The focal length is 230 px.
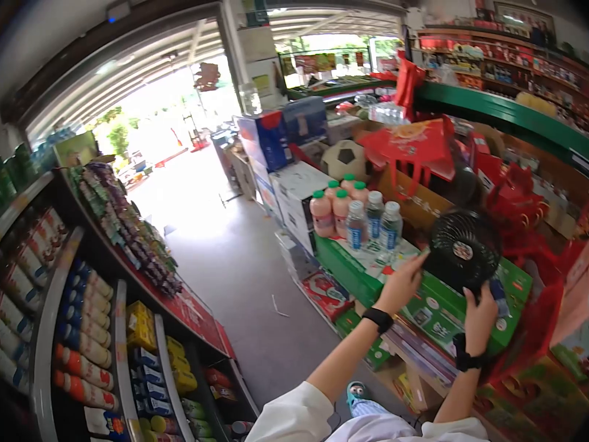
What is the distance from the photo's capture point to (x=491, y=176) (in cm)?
59.6

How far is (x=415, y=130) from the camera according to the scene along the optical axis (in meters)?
0.788

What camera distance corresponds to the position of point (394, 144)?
783mm

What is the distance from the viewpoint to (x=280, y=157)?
3.033 feet

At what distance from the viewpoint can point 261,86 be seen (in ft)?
7.267

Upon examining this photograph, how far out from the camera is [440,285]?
36.1cm

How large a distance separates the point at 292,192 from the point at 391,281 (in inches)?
20.41

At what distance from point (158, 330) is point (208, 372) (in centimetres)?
47.7

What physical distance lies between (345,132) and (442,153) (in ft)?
2.378

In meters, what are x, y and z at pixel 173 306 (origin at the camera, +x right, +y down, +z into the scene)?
(-0.578, 0.403, 0.905)

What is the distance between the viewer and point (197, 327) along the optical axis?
1.050 meters

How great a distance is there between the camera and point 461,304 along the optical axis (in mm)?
316

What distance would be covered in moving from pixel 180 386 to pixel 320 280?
109.1 cm

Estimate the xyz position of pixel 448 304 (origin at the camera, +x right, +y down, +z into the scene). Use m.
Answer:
(0.289, 0.159, 0.333)

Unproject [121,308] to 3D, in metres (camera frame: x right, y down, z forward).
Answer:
(-0.592, 0.295, 0.559)

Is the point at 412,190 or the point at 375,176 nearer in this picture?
the point at 412,190

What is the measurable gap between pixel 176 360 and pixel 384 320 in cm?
92.9

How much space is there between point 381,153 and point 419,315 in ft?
1.814

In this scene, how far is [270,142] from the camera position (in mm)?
859
